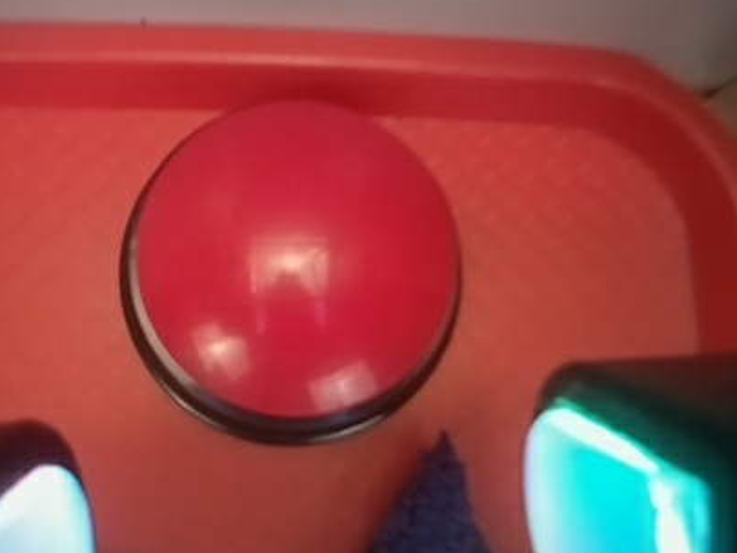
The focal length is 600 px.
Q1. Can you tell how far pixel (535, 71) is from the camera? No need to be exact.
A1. About 0.16 meters.

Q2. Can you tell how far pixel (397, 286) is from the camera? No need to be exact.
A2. About 0.13 meters.

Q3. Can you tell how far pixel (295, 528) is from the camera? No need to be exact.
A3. About 0.15 meters.

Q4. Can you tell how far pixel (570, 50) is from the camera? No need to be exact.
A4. About 0.16 meters.

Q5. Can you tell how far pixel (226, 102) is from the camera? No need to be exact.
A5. About 0.16 meters.

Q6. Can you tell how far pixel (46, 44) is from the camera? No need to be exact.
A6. About 0.15 meters.

